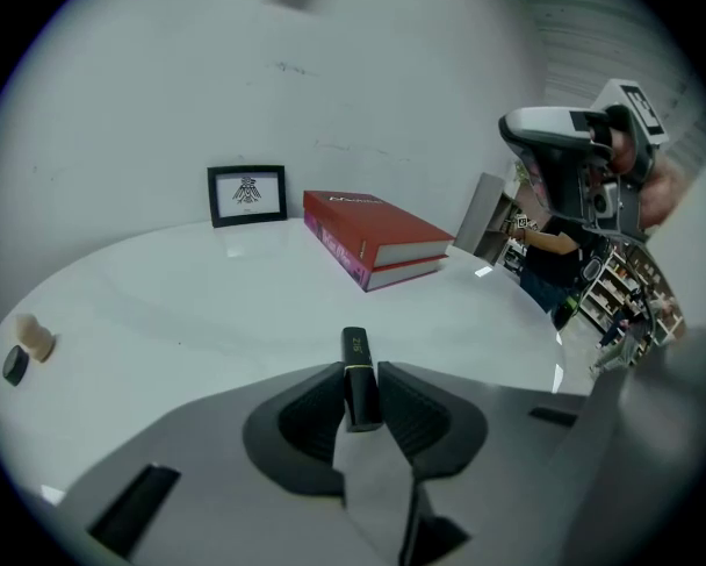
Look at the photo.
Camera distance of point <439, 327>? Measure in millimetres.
184

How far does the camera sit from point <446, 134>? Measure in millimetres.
455

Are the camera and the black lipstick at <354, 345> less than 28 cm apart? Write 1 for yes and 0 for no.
1

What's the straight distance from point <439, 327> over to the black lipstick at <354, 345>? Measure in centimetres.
10.8

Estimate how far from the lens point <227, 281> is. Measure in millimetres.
179

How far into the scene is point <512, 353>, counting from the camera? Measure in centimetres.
16.3

